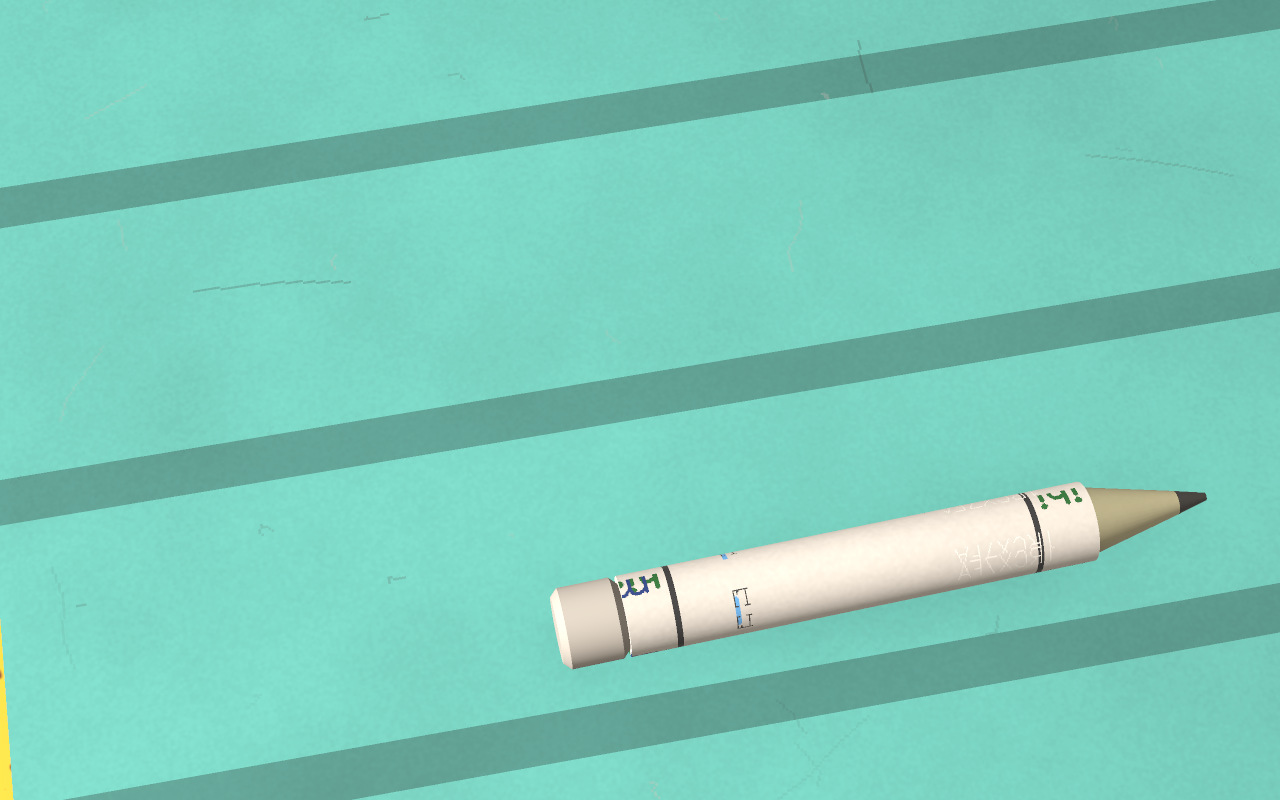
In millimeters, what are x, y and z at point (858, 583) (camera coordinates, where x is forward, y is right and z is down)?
(292, 29, 24)

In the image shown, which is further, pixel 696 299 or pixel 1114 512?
pixel 696 299

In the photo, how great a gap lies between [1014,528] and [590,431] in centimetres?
6.0

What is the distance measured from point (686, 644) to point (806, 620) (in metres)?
0.016

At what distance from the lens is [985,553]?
293 millimetres

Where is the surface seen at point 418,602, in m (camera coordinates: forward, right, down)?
(0.300, -0.030, 0.027)

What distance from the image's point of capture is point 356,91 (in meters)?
0.334

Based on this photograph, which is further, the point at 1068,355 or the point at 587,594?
the point at 1068,355

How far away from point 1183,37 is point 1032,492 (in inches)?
3.34

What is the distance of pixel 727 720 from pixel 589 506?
1.40 inches

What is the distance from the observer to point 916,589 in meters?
0.294

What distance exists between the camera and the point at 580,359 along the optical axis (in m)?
0.316

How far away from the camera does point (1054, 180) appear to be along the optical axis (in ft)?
1.078

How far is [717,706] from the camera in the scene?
0.967 feet

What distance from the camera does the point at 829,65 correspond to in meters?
0.337

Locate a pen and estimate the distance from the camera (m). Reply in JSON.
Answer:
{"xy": [850, 569], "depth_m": 0.292}

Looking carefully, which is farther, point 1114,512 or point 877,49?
point 877,49

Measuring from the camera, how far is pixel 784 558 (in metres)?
0.292
